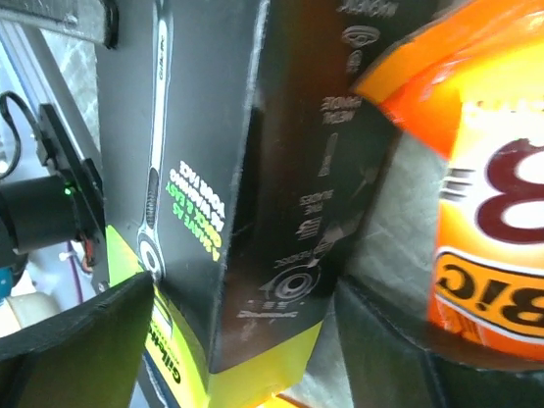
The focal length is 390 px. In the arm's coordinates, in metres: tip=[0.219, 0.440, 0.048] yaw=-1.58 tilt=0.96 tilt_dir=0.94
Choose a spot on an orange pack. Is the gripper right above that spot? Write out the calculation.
Orange pack: pixel (493, 196)
Going straight down, the gripper lands at: (241, 281)
Offset right in the image ≈ 0.082 m
Offset up in the image ≈ 0.053 m
Image right, in the arm's axes = (cos(yaw), sin(yaw)) = (cos(-1.58), sin(-1.58)) = (-0.009, -1.000)
Image up, in the arm's axes = (-sin(yaw), cos(yaw)) = (1.000, -0.009)
Move = offset right · image right + offset up · image up = 0.082 · (-0.009, -1.000) + 0.053 · (1.000, -0.009) = (0.052, -0.082) m
New position = tip + move = (0.219, 0.440) + (0.052, -0.082) = (0.271, 0.358) m
Length of the move = √(0.052² + (-0.082)²) = 0.097 m
Lined up (within 0.02 m)? 0.097 ≥ 0.02, so no
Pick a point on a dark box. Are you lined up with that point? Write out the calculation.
Dark box: pixel (228, 196)
Going straight down, the gripper lands at: (241, 281)
Offset right in the image ≈ 0.033 m (measured parallel to the ground, though from here the point appears left of the landing spot)
Offset up in the image ≈ 0.046 m
Image right, in the arm's axes = (cos(yaw), sin(yaw)) = (cos(-1.58), sin(-1.58)) = (-0.009, -1.000)
Image up, in the arm's axes = (-sin(yaw), cos(yaw)) = (1.000, -0.009)
Move = offset right · image right + offset up · image up = 0.033 · (-0.009, -1.000) + 0.046 · (1.000, -0.009) = (0.046, -0.033) m
New position = tip + move = (0.219, 0.440) + (0.046, -0.033) = (0.265, 0.407) m
Length of the move = √(0.046² + (-0.033)²) = 0.057 m
Lined up (within 0.02 m)? 0.057 ≥ 0.02, so no
